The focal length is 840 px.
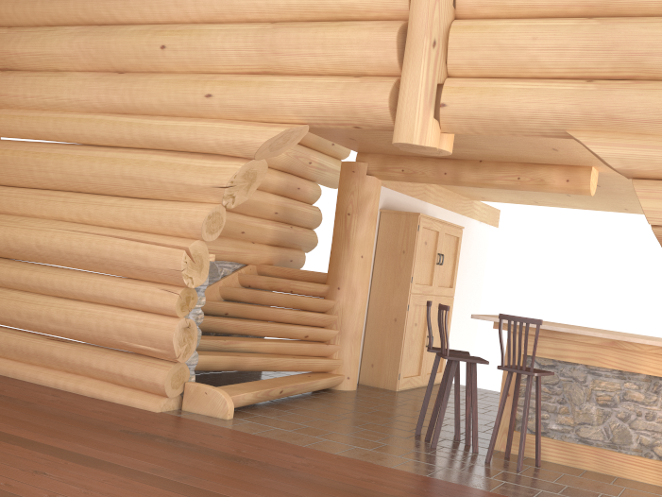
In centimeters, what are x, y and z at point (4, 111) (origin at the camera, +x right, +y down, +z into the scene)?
(-350, -146, 909)

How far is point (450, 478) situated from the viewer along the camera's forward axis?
6.56 metres

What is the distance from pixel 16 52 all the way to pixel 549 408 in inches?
258

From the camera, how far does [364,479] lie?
20.3 feet

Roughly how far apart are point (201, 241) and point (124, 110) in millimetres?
1576

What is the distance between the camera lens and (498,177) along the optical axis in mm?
9885

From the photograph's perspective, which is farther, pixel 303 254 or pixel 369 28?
pixel 303 254

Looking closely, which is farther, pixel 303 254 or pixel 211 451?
pixel 303 254

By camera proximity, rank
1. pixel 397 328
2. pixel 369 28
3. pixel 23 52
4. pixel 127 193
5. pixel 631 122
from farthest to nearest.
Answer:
pixel 397 328
pixel 23 52
pixel 127 193
pixel 369 28
pixel 631 122

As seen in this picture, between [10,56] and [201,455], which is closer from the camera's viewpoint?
[201,455]

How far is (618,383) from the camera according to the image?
754cm

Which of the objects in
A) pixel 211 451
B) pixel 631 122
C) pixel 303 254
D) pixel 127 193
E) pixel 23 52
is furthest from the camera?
pixel 303 254

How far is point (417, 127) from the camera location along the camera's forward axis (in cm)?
670

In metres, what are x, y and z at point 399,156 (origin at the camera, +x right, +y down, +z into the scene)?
(0.87, -1.16, 10.53)

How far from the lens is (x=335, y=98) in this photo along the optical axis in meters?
7.14

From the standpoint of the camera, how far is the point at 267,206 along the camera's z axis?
1115cm

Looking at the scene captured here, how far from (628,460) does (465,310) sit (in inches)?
308

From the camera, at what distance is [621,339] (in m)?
7.36

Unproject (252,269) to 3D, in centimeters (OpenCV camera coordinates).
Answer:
(-104, 28, 1117)

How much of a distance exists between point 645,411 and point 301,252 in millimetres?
5886

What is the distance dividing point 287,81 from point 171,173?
147 centimetres

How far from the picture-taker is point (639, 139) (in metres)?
6.03

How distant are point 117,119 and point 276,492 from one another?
437cm
